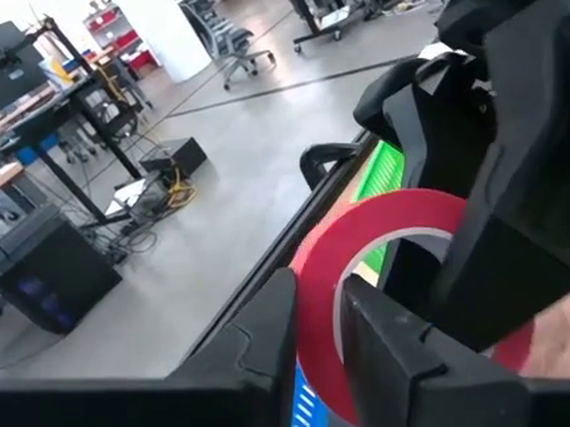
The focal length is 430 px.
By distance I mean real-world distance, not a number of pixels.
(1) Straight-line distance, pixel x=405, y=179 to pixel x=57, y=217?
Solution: 2.78 metres
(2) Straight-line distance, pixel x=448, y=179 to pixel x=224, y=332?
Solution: 0.09 metres
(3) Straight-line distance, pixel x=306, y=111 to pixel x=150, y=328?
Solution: 1.90 metres
